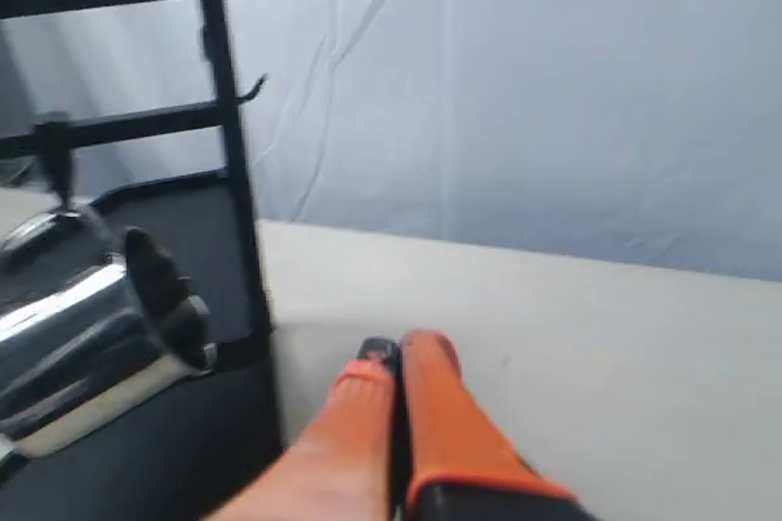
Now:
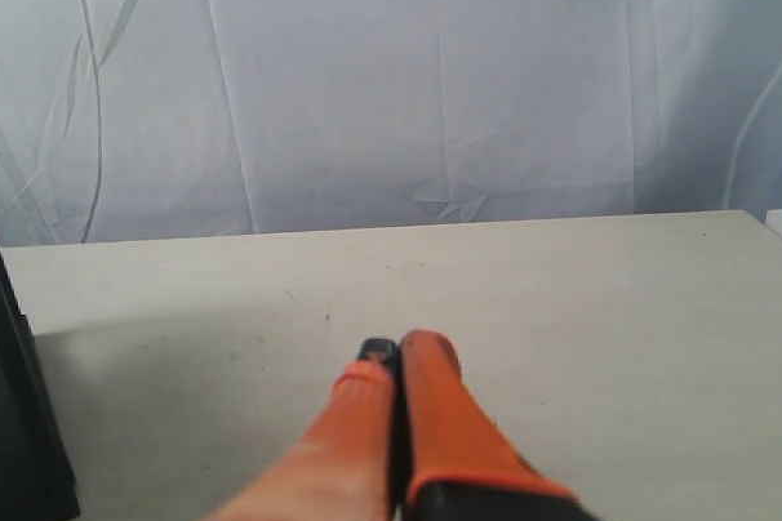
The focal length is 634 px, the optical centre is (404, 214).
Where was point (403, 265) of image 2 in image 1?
[583, 305]
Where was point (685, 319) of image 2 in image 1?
out of view
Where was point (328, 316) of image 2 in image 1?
[507, 350]
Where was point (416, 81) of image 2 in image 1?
[628, 119]
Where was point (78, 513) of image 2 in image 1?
hidden
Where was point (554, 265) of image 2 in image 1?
[741, 339]
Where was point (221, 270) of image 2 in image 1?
[414, 273]
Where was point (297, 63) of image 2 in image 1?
[511, 87]
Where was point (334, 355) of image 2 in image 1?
[511, 396]
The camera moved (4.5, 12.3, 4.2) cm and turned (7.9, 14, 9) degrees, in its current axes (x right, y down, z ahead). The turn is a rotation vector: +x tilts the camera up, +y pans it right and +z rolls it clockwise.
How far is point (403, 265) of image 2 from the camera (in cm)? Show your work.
Same point in image 1: (583, 305)
Lens distortion: small
Corrected for the turn = (583, 305) rotated by (-7.9, -14, -9) degrees = (445, 374)
Disparity in y = 374 - 265 = 109 px
Pixels from centre = 374 - 214 = 160 px
Depth = (focal length * move down - pixels from centre * move ahead) / disparity = (634 * 12.3 - 160 * 4.2) / 109 = (7798.2 - 672) / 109 = 7126.2 / 109 = 65.4 cm
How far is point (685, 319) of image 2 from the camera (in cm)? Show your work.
Same point in image 1: out of view, so can't triangulate
Estimated depth ≈ 54.0 cm
